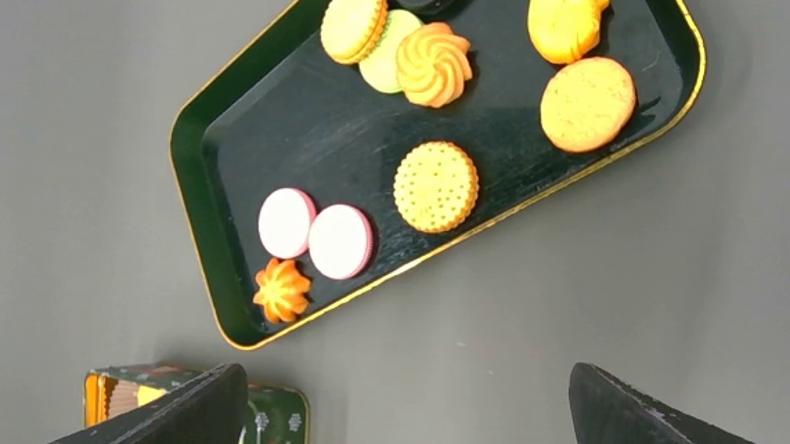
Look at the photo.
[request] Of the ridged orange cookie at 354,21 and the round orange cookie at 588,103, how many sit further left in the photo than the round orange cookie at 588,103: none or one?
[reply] one
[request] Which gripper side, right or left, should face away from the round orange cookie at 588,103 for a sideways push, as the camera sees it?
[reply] left
